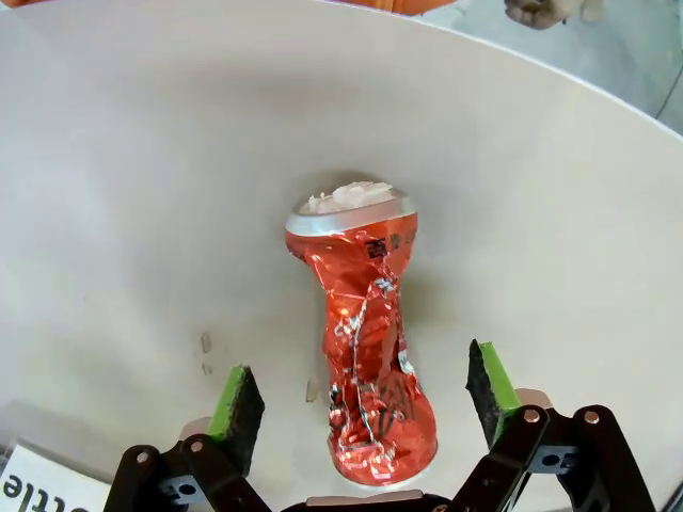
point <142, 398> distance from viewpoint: 18 cm
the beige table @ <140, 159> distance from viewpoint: 16 cm
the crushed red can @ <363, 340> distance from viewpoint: 14 cm
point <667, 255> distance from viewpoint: 19 cm
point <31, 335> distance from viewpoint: 17 cm
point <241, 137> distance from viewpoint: 16 cm
